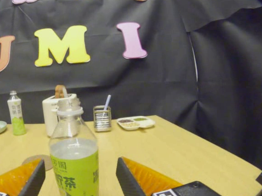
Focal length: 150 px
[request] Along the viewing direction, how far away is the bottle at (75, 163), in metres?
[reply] The depth is 0.139 metres.
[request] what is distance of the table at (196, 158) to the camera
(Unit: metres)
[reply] It's 0.349 metres away.
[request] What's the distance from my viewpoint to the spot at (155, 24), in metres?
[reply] The spot at (155, 24) sits about 0.936 metres away.
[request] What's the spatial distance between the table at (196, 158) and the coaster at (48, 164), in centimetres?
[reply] Somewhere around 40.1 centimetres.
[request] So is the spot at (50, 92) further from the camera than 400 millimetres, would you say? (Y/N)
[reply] Y
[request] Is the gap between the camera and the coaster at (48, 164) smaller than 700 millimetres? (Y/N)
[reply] Y
